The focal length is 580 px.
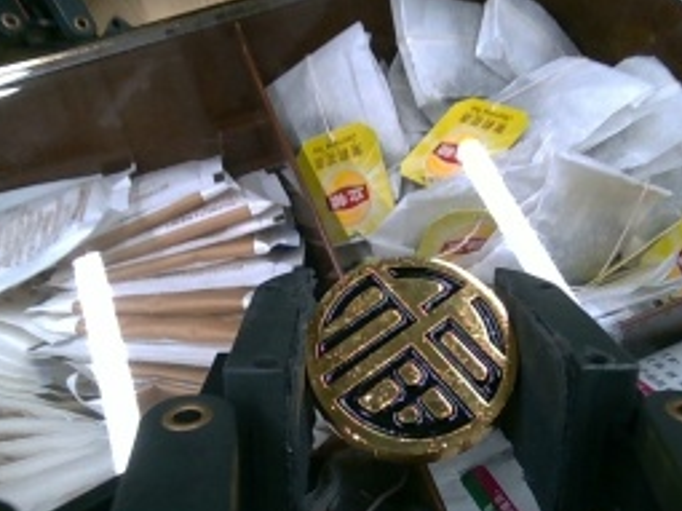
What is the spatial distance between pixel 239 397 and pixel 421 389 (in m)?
0.027

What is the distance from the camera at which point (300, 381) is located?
0.080m

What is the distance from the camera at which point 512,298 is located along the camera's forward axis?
8.9cm

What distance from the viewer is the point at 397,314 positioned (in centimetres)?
8.9

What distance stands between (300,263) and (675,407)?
0.106m

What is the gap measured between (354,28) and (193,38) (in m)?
0.048

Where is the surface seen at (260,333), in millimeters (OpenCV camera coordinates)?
(-11, 11, 80)

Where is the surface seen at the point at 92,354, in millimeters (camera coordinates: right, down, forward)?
(-56, 22, 131)

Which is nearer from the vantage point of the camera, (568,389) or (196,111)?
(568,389)

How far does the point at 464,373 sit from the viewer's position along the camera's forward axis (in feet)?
0.272

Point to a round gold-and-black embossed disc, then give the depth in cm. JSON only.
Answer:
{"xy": [410, 357], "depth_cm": 8.5}

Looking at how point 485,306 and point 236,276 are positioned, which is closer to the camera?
point 485,306

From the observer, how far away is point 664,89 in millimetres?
157

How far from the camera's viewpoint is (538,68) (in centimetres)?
17.7

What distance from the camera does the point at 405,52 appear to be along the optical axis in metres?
0.177

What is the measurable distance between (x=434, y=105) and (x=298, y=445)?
125mm

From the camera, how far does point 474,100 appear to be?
16.8cm

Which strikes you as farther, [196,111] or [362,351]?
[196,111]
